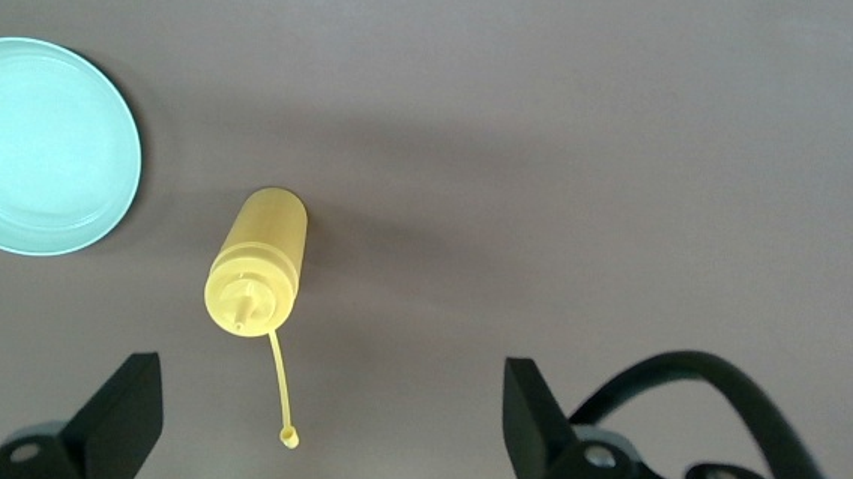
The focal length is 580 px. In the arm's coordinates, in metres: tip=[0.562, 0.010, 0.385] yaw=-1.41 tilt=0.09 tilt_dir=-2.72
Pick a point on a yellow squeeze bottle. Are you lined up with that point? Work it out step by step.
Yellow squeeze bottle: at (254, 275)
Spot straight below the gripper: (350, 140)
Offset right in the image ≈ -0.067 m
Offset up in the image ≈ -0.069 m
Image right, in the arm's axes = (cos(yaw), sin(yaw)) = (cos(-1.41), sin(-1.41)) = (0.160, -0.987)
Image up, in the arm's axes = (-sin(yaw), cos(yaw)) = (0.987, 0.160)
Move = offset right × image right + offset up × image up = -0.067 × (0.160, -0.987) + (-0.069) × (0.987, 0.160) = (-0.079, 0.055) m
Goal = tip + move = (0.562, 0.010) + (-0.079, 0.055) = (0.483, 0.065) m
Distance to move = √((-0.079)² + 0.055²) = 0.096 m
Lined up (within 0.02 m)? 0.096 ≥ 0.02, so no
